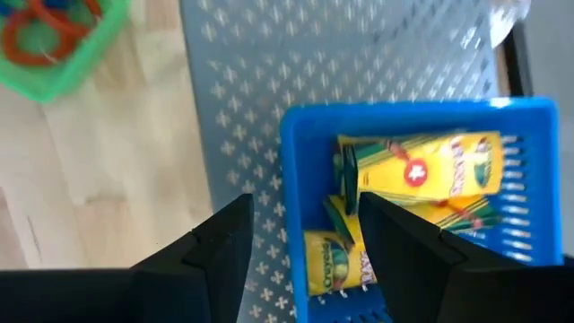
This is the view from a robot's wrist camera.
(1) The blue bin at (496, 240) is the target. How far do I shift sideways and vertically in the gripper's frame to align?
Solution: right: 11.9 centimeters / down: 5.2 centimeters
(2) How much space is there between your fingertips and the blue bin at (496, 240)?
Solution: about 14.0 centimeters
